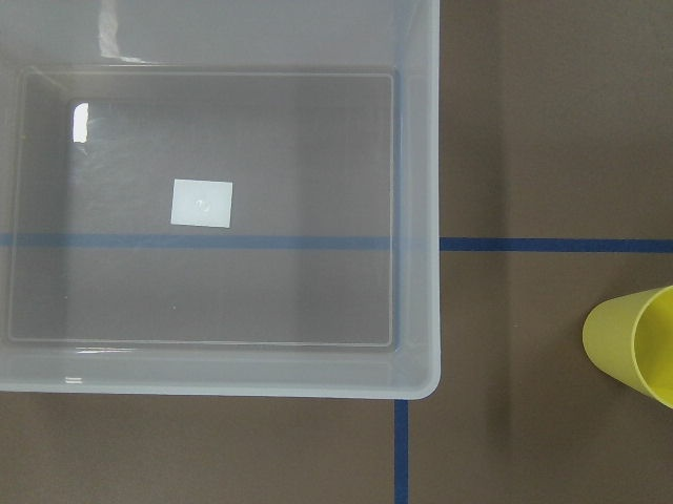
> point 632,351 further from lens than point 563,453
Write 1 for yes and 0 for no.
0
> I'm wondering how far point 563,453 is from point 574,246. [meters] Number only.
0.153
> What is the true 3D distance from point 78,166 to point 74,487 in meters? Number only.
0.240
> How far away from the viewer does point 368,147 sit in meters? Number only.
0.374
